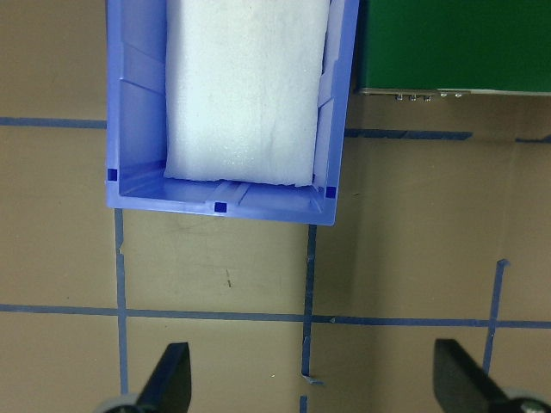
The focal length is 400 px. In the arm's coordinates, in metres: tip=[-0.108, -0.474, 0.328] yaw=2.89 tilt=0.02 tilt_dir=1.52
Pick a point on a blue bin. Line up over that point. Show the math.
Blue bin: pixel (136, 184)
Going straight down, the gripper lands at: (288, 217)
Error right in the image ~ -0.147 m
Error up in the image ~ 0.053 m
Image right, in the arm's axes = (cos(yaw), sin(yaw)) = (cos(2.89), sin(2.89)) = (-0.969, 0.249)
Image up, in the arm's axes = (-sin(yaw), cos(yaw)) = (-0.249, -0.969)
Move = error right * image right + error up * image up = -0.147 * (-0.969, 0.249) + 0.053 * (-0.249, -0.969) = (0.129, -0.088) m
New position = tip + move = (-0.108, -0.474) + (0.129, -0.088) = (0.021, -0.562) m
Length of the move = sqrt(0.129**2 + (-0.088)**2) = 0.156 m
Lined up already (within 0.02 m)? 0.156 >= 0.02, so no
